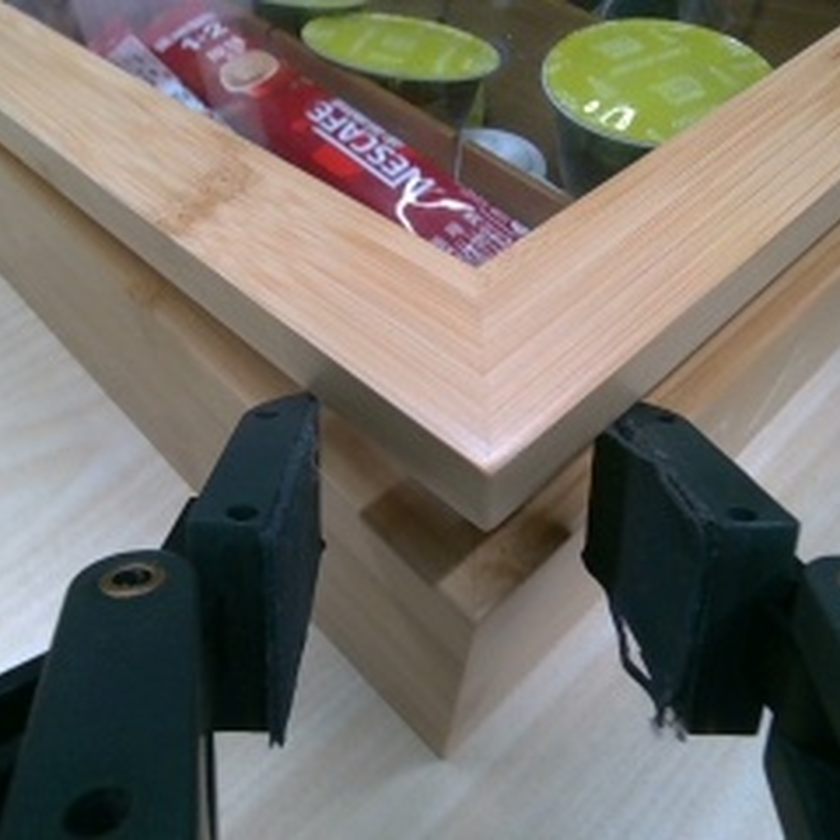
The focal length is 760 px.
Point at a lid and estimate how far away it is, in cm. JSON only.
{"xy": [404, 47], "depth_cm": 19.7}
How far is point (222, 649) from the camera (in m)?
0.07
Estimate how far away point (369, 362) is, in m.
0.09
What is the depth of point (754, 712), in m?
0.07
